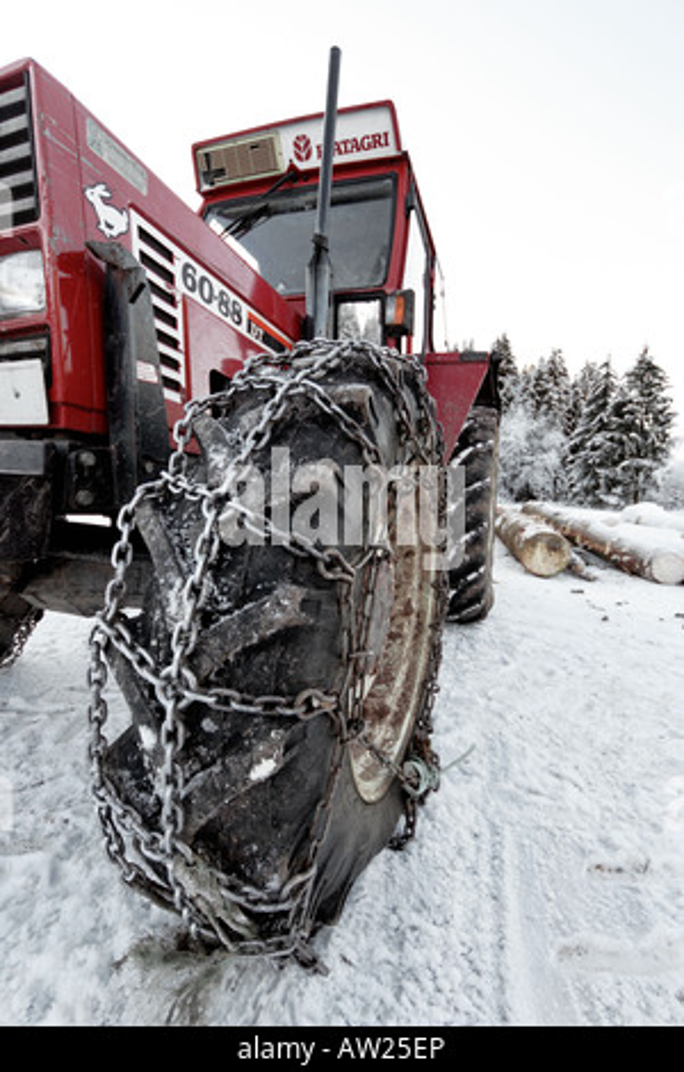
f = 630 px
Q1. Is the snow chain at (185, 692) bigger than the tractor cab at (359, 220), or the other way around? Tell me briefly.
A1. The tractor cab.

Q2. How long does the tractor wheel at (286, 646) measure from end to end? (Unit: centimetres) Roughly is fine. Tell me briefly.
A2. 116 centimetres end to end.

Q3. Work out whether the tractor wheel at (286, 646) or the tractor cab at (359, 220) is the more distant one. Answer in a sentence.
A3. The tractor cab is the more distant one.

